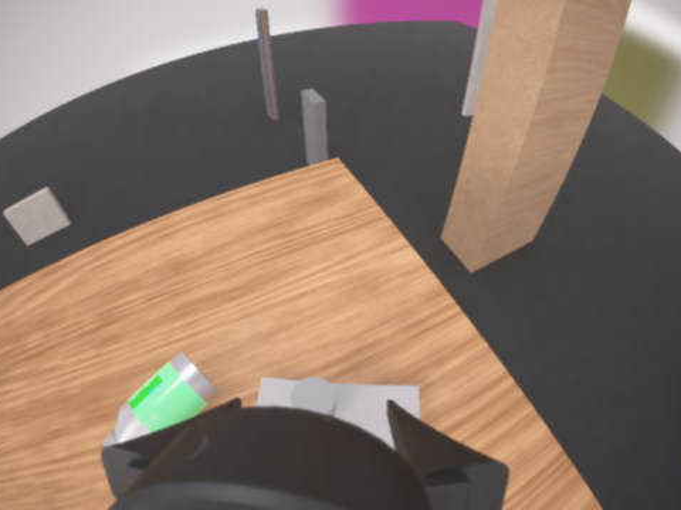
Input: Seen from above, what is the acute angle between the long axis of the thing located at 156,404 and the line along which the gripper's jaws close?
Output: Approx. 50°.
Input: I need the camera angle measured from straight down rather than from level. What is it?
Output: Approx. 39°.
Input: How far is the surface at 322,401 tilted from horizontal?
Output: Approx. 0°.
